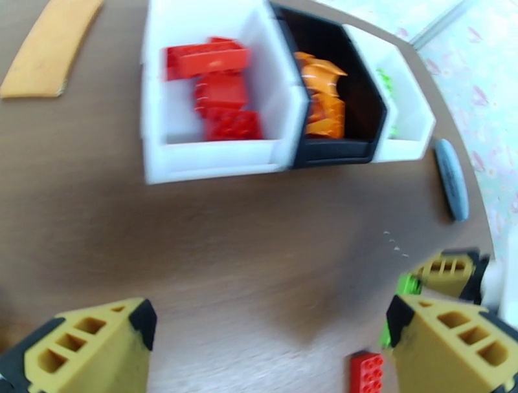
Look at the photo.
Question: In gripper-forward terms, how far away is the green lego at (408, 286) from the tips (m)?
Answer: Around 0.074 m

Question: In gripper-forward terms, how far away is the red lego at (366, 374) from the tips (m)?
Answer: Around 0.043 m

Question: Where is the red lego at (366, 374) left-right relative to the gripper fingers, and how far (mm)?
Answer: Right 104 mm

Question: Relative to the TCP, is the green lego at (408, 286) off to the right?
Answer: Yes

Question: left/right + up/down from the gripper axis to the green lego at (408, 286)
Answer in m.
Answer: Right 0.118 m, down 0.076 m

